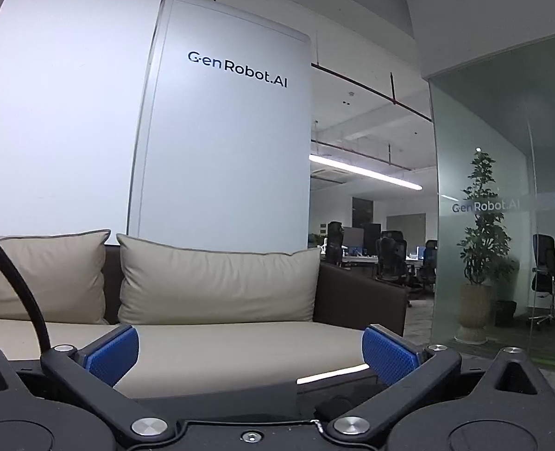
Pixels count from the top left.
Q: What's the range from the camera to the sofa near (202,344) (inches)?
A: 41.2 in.
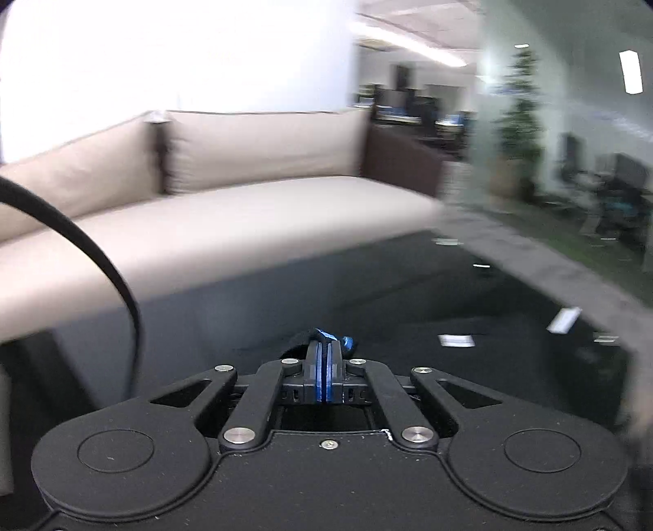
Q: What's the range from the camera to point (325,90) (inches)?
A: 58.0 in.
